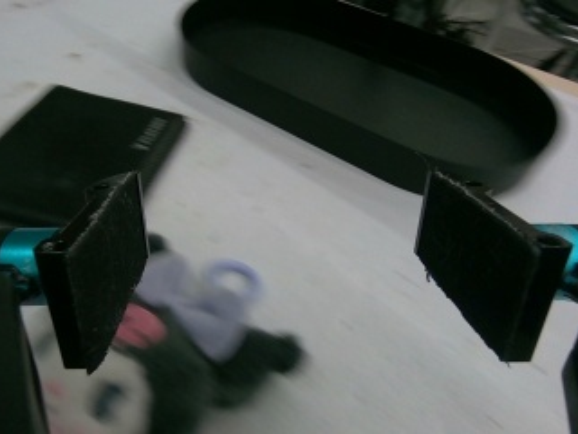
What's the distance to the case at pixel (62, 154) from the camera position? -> ~8.4 inches.
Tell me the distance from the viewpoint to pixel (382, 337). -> ~7.3 inches.
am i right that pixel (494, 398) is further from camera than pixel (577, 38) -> No.
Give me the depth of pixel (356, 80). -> ~12.9 inches.
